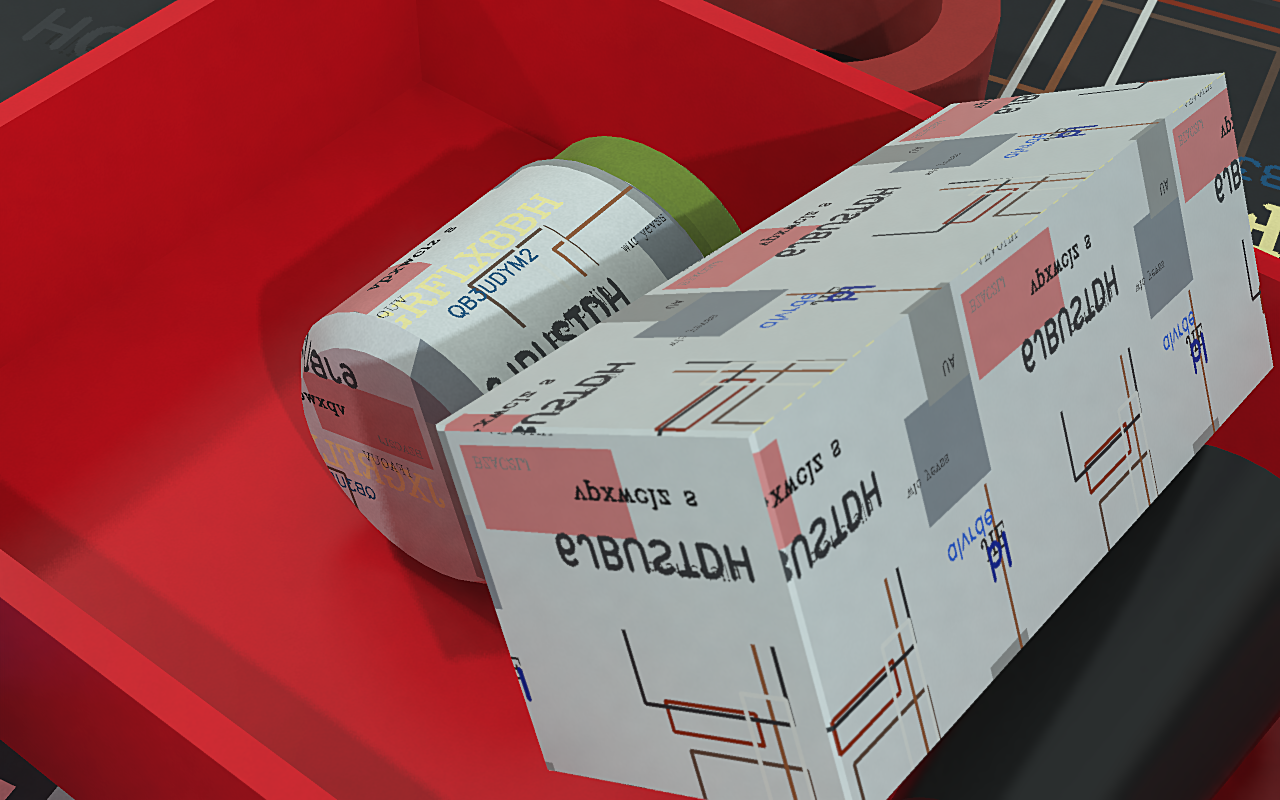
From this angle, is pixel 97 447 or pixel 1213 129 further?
pixel 97 447

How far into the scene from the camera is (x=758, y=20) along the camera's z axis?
0.619m

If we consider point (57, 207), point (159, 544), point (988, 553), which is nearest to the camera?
point (988, 553)

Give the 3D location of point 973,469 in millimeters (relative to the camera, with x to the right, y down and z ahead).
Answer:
(61, 13, 332)

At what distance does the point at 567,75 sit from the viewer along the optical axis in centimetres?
56.0

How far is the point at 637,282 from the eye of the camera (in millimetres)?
434

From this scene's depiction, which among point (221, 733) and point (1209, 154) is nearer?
point (221, 733)

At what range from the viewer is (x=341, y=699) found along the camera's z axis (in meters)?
0.436

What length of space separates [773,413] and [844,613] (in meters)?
0.038

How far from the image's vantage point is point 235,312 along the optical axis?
1.732 ft

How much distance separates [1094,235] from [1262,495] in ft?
0.253

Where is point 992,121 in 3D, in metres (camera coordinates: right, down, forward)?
(0.084, -0.066, 0.433)

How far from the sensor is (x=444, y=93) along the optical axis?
60.3cm

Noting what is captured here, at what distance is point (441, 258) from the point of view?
0.430 metres

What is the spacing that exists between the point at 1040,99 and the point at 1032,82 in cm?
18.7

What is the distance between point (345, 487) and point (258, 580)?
0.032m

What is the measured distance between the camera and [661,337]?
1.119 ft

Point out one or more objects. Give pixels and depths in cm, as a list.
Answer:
- box (865, 444): 30.5 cm
